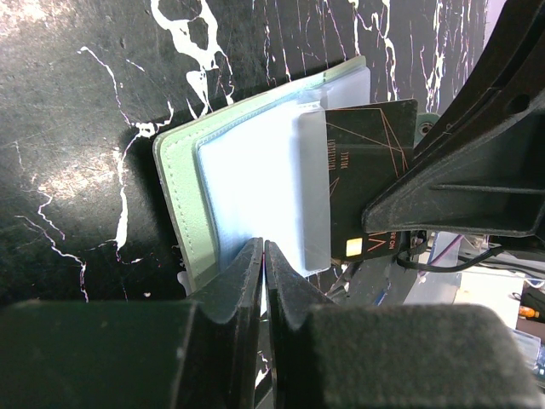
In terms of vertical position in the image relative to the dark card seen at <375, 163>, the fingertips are further down.
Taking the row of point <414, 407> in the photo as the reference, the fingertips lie above it.
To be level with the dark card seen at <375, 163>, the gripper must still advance 3.1 cm.
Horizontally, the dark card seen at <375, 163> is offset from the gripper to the right.
